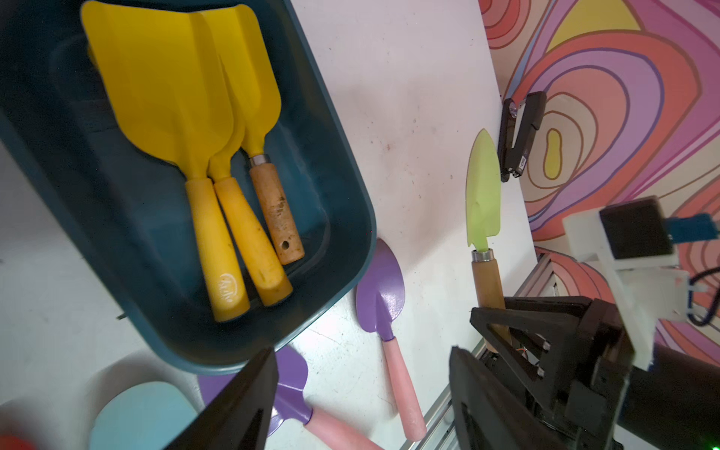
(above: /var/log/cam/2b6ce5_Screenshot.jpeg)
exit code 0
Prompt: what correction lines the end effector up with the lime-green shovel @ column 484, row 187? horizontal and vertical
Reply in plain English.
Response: Jog 11.1 cm to the right and 1.1 cm up.

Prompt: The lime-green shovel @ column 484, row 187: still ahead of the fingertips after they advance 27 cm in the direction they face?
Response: No

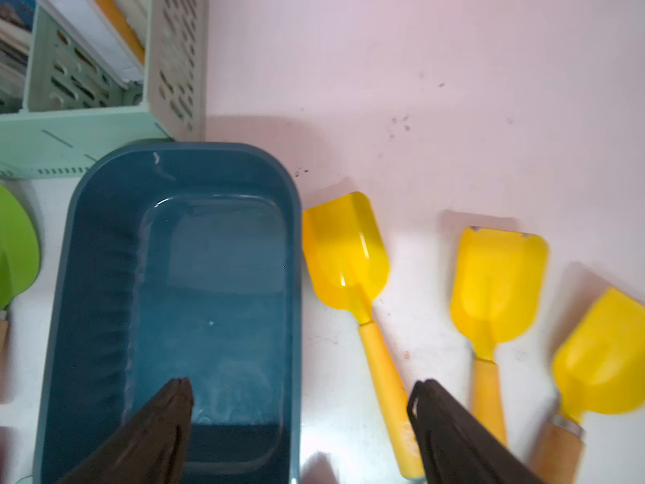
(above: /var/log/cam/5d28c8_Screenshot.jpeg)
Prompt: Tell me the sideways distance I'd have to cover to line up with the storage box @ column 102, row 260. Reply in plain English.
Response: For the storage box @ column 102, row 260: 17.9 cm to the left.

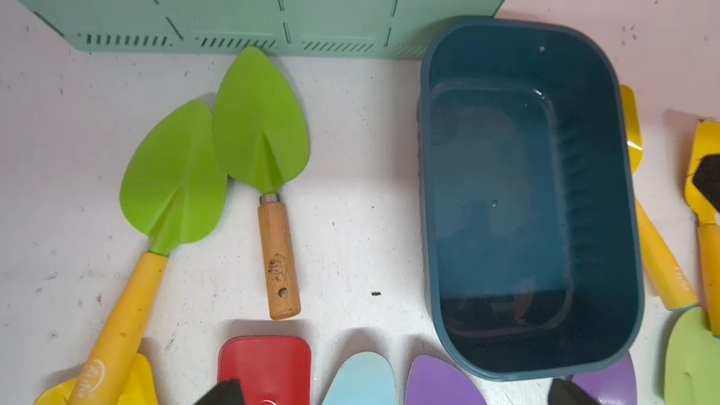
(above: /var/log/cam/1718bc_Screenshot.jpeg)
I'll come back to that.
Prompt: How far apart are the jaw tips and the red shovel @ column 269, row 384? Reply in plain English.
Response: It measures 18.4 cm.

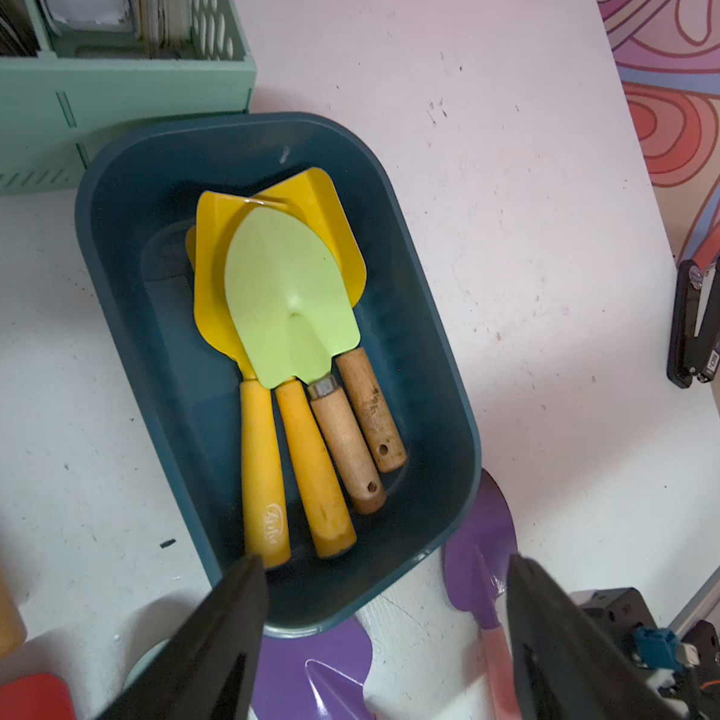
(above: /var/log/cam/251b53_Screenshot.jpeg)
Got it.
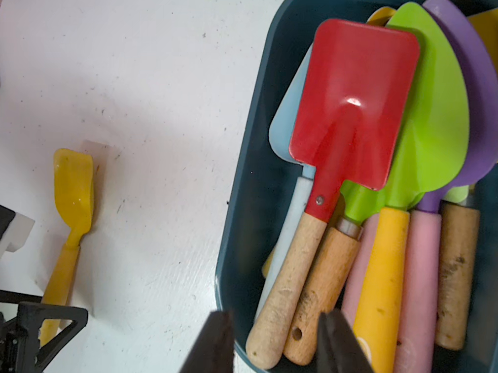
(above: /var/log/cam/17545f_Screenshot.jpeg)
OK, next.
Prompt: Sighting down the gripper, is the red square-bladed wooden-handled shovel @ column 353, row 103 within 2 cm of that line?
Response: No

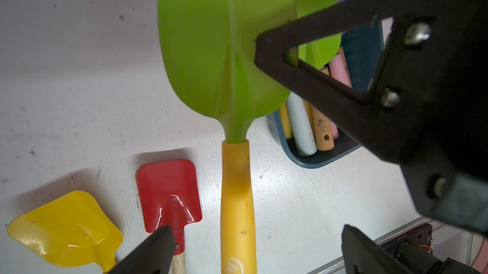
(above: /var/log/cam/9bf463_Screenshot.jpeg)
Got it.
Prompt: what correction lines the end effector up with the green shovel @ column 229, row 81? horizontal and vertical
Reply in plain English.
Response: I'd say 1.5 cm to the left and 6.7 cm up.

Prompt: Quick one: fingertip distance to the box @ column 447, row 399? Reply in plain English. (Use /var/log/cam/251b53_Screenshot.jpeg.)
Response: 17.3 cm away.

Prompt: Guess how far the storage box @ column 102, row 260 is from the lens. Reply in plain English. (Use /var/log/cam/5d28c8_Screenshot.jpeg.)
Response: The storage box @ column 102, row 260 sits about 23.3 cm away.

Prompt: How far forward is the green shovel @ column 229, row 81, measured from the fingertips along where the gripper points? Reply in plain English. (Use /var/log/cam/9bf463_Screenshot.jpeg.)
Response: Roughly 4.1 cm.

